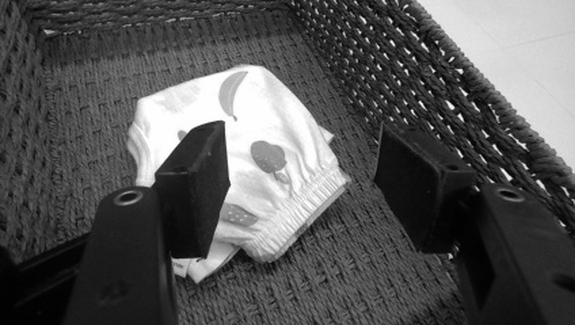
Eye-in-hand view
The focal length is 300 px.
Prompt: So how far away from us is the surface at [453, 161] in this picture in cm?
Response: around 8.1 cm

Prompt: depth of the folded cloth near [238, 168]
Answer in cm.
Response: around 21.5 cm

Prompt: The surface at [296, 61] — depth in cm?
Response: around 30.7 cm

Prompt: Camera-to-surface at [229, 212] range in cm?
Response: around 18.6 cm

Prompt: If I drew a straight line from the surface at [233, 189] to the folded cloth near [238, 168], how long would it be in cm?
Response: around 1.6 cm

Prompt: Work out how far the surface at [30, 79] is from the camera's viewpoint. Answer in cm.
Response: around 21.7 cm

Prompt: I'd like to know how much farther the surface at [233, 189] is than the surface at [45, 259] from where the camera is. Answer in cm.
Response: around 14.1 cm

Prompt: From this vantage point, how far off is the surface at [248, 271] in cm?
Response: around 20.0 cm

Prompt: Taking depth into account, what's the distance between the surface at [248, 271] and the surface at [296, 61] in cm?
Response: around 21.2 cm

